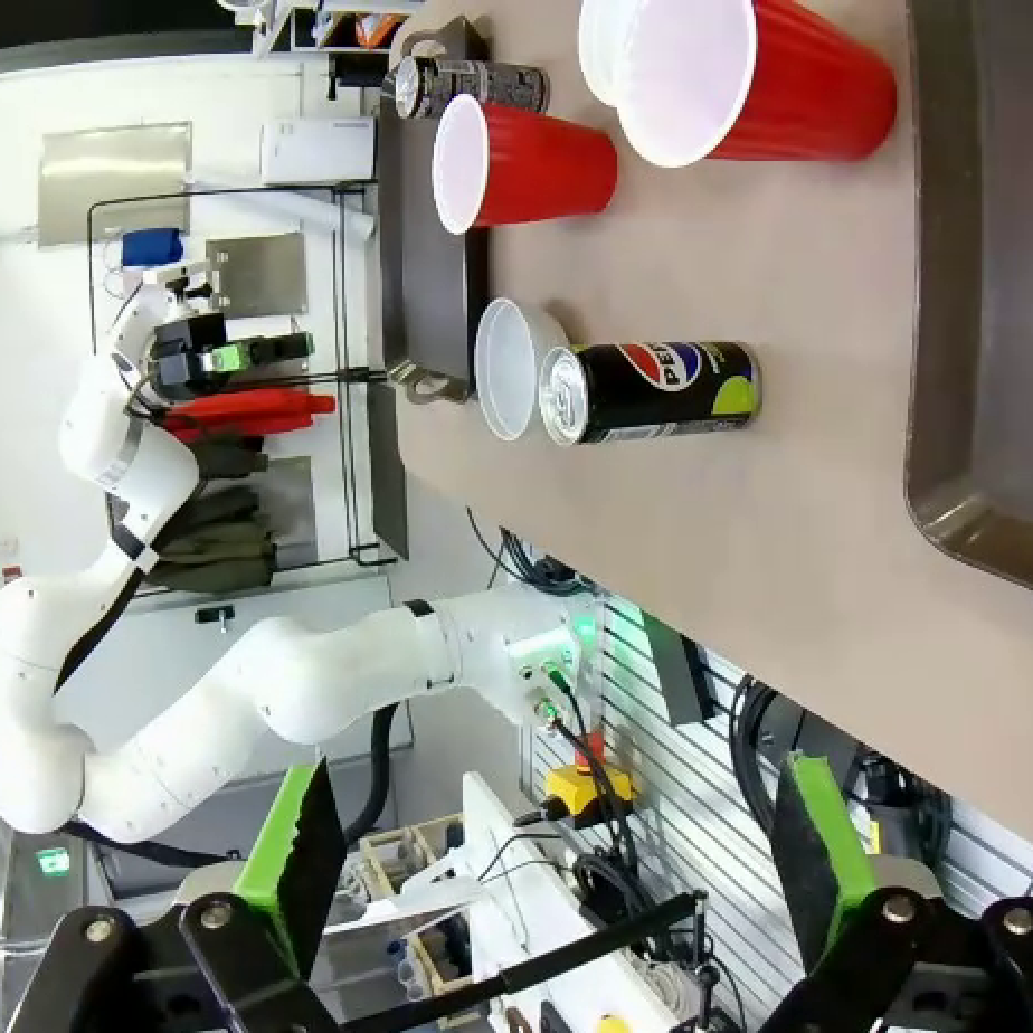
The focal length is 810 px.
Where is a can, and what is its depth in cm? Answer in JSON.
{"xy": [607, 392], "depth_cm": 39.6}
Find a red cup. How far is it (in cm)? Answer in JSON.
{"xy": [513, 166], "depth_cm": 47.4}
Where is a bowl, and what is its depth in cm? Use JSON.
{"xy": [517, 334], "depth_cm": 61.3}
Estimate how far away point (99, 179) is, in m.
3.30
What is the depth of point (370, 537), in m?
4.75
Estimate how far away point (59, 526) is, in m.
3.69
